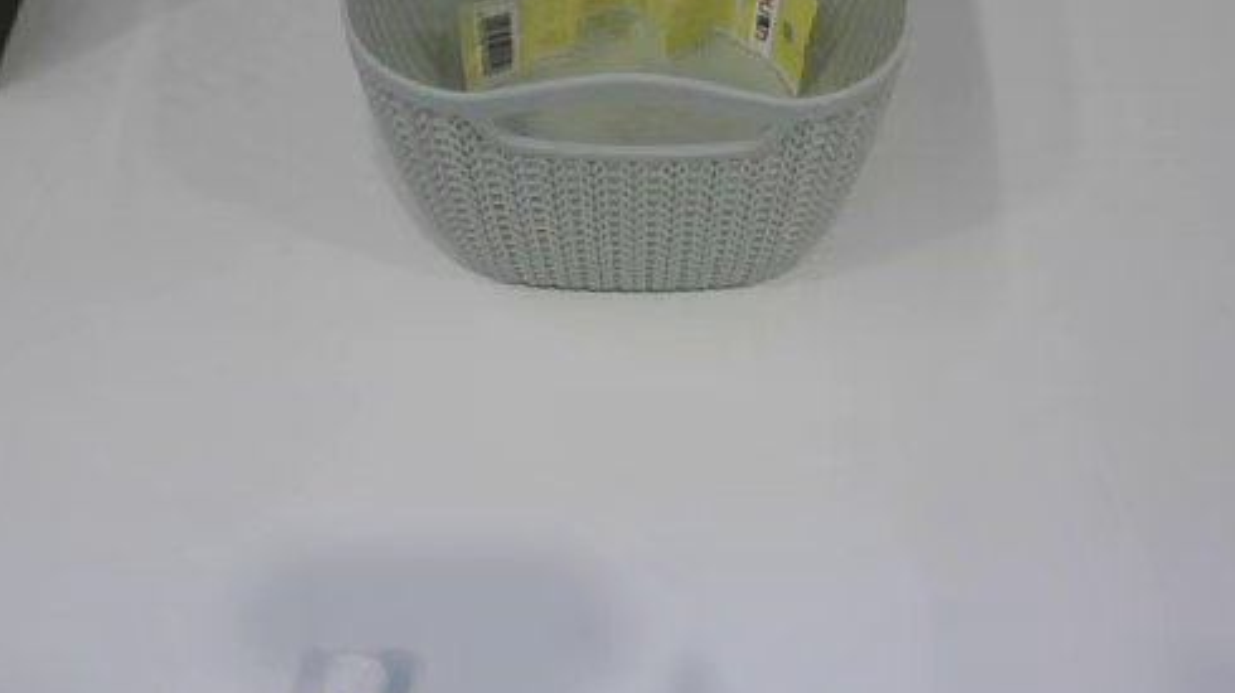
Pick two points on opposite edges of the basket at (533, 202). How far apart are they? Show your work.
Actual span: about 13.2 cm
Edges: (379, 124), (878, 124)
Apparent span = 878 - 379 = 499 px
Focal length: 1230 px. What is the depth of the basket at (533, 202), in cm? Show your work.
Distance from the camera = focal length * actual span / apparent span = 1230 * 13.2 / 499 = 32.5 cm
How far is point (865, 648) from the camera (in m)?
0.34
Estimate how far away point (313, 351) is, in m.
0.37
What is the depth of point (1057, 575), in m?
0.35
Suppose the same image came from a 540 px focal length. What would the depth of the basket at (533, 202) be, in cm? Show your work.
Distance from the camera = focal length * actual span / apparent span = 540 * 13.2 / 499 = 14.3 cm
